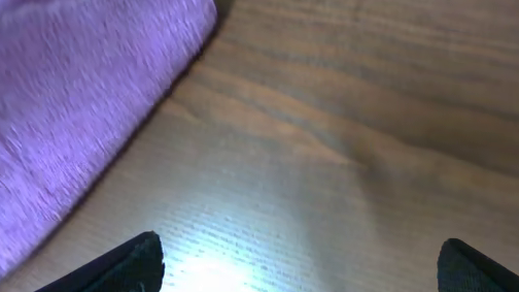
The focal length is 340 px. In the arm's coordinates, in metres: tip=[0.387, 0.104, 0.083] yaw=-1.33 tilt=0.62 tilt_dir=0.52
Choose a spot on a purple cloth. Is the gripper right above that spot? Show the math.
Purple cloth: at (85, 47)
Spot straight below the gripper: (330, 231)
Gap right in the image ≈ -0.136 m
Gap up in the image ≈ 0.101 m
Image right, in the arm's axes = (cos(yaw), sin(yaw)) = (cos(-1.33), sin(-1.33)) = (0.238, -0.971)
Image up, in the arm's axes = (-sin(yaw), cos(yaw)) = (0.971, 0.238)
Move = gap right × image right + gap up × image up = -0.136 × (0.238, -0.971) + 0.101 × (0.971, 0.238) = (0.066, 0.156) m
Goal = tip + move = (0.387, 0.104) + (0.066, 0.156) = (0.453, 0.260) m
Distance to move = √(0.066² + 0.156²) = 0.169 m
Lined up (within 0.02 m)? 0.169 ≥ 0.02, so no
